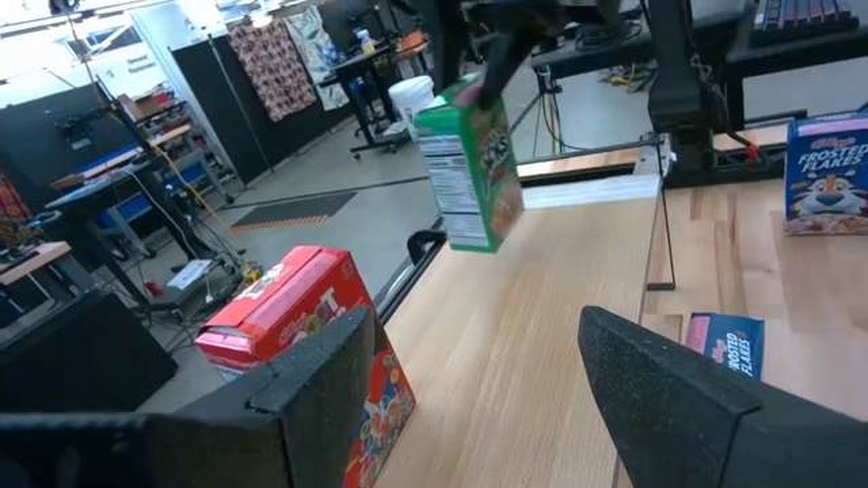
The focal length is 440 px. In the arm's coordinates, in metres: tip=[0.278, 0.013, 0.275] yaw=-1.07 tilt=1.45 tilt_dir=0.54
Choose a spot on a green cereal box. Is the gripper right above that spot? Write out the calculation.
Green cereal box: at (465, 143)
Going straight down, the gripper lands: below the picture
Gap right in the picture ~ 0.005 m
Gap up in the picture ~ 0.224 m
Picture right, in the arm's axes = (cos(yaw), sin(yaw)) = (cos(-1.07), sin(-1.07)) = (0.480, -0.877)
Picture up, in the arm's axes = (-sin(yaw), cos(yaw)) = (0.877, 0.480)
Move = gap right * picture right + gap up * picture up = 0.005 * (0.480, -0.877) + 0.224 * (0.877, 0.480) = (0.199, 0.103) m
Goal = tip + move = (0.278, 0.013) + (0.199, 0.103) = (0.477, 0.116) m
Length of the move = sqrt(0.199**2 + 0.103**2) = 0.224 m
Lined up (within 0.02 m)? 0.224 >= 0.02, so no
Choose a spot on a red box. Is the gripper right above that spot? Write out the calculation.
Red box: at (308, 289)
Going straight down, the gripper lands: below the picture
Gap right in the picture ~ -0.081 m
Gap up in the picture ~ 0.085 m
Picture right, in the arm's axes = (cos(yaw), sin(yaw)) = (cos(-1.07), sin(-1.07)) = (0.480, -0.877)
Picture up, in the arm's axes = (-sin(yaw), cos(yaw)) = (0.877, 0.480)
Move = gap right * picture right + gap up * picture up = -0.081 * (0.480, -0.877) + 0.085 * (0.877, 0.480) = (0.036, 0.112) m
Goal = tip + move = (0.278, 0.013) + (0.036, 0.112) = (0.314, 0.125) m
Length of the move = sqrt(0.036**2 + 0.112**2) = 0.118 m
Lined up (within 0.02 m)? 0.118 >= 0.02, so no
